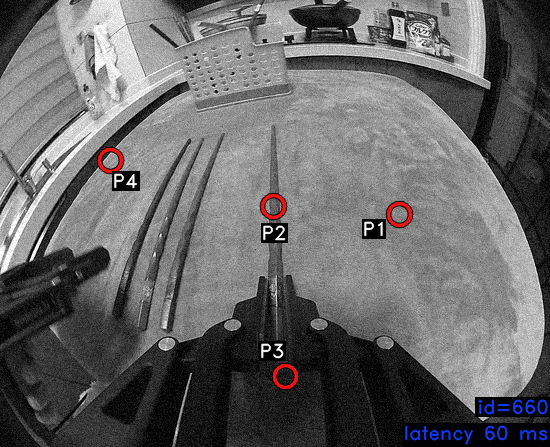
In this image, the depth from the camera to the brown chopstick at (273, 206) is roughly 17 centimetres.
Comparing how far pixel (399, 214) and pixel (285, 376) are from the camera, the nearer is pixel (285, 376).
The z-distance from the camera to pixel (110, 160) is 32 centimetres.
